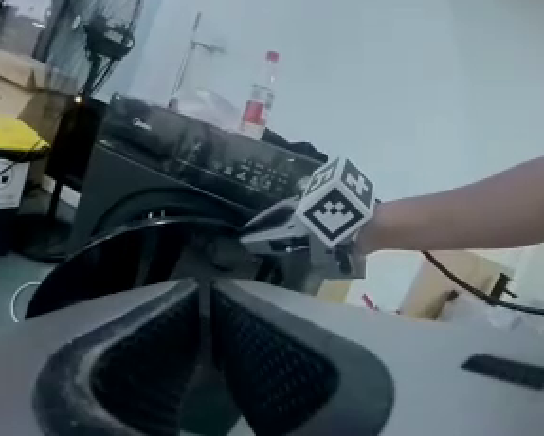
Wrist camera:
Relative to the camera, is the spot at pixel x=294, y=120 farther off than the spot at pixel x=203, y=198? yes
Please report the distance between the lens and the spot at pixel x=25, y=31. 131 centimeters.
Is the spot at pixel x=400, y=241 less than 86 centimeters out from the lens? yes
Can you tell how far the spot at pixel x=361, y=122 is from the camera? Close to 128 centimeters.
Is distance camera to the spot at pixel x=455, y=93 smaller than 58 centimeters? no
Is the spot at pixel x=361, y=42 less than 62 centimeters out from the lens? no
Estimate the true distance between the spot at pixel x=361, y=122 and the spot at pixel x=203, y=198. Straight line: 97 centimeters.
